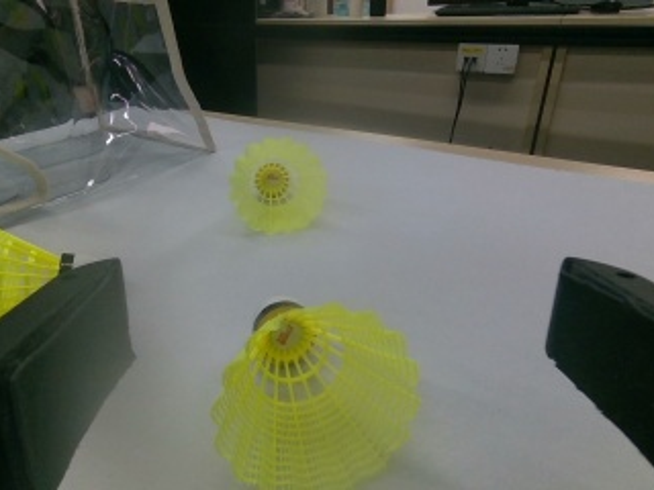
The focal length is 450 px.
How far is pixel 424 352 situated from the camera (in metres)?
0.20

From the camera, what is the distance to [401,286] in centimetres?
24.7

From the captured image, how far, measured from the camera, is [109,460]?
0.15 m

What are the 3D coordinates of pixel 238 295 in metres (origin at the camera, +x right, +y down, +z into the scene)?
(-0.049, 0.027, 0.240)

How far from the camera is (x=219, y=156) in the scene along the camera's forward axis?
0.45m

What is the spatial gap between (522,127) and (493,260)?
126.2 cm

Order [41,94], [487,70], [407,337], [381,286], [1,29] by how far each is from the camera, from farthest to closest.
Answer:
[487,70], [41,94], [1,29], [381,286], [407,337]

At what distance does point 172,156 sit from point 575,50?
3.935ft

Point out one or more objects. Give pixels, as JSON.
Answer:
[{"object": "yellow plastic mesh shuttlecock", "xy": [315, 401]}]

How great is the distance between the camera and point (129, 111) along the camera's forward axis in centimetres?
43.0

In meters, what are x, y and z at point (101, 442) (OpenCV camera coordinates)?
(-0.083, 0.073, 0.158)

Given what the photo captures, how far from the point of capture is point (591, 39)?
119.0 centimetres

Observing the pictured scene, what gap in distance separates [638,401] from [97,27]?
0.46m

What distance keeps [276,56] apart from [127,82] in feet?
4.49

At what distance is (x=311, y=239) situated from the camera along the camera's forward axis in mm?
294

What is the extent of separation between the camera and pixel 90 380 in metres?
0.07

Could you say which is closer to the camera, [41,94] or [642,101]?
[41,94]

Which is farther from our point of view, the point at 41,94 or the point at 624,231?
the point at 41,94
